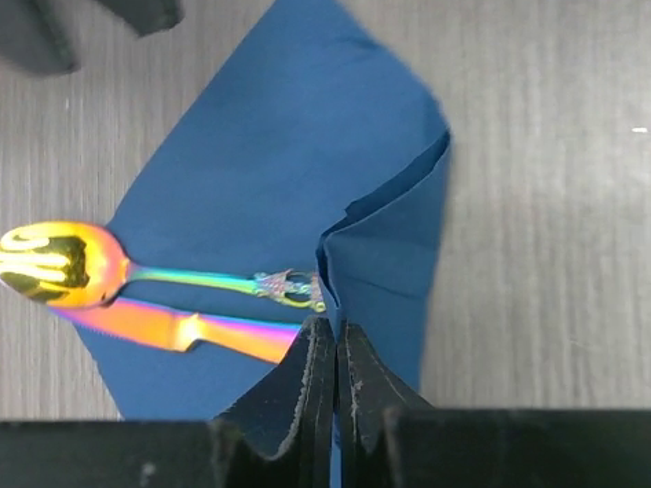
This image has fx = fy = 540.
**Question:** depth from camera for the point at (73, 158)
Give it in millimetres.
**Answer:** Close to 284 mm.

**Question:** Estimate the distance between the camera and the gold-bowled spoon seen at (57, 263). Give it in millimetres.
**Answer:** 242 mm, roughly.

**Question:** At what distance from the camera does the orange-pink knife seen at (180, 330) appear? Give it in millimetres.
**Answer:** The orange-pink knife seen at (180, 330) sits about 235 mm away.

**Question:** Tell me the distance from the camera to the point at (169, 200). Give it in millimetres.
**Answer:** The camera is 247 mm from the point at (169, 200).

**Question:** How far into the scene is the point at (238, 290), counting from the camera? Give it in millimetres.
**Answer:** 225 mm or so.

